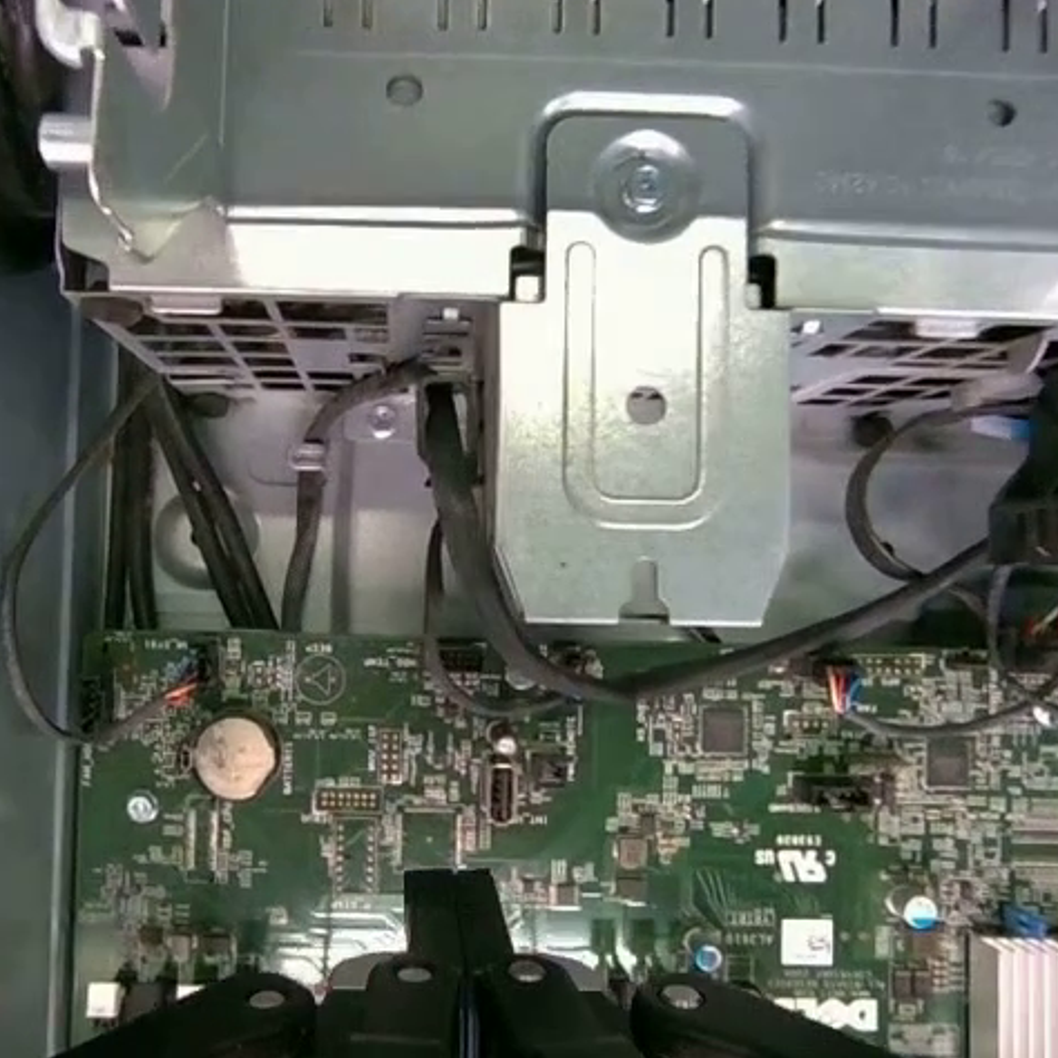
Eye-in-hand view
Let me know whether the round coin battery exceeds 5 centimeters in width.
Answer: Nope
How far does the round coin battery lie from the point of view of this shot?
Answer: About 21.6 centimeters
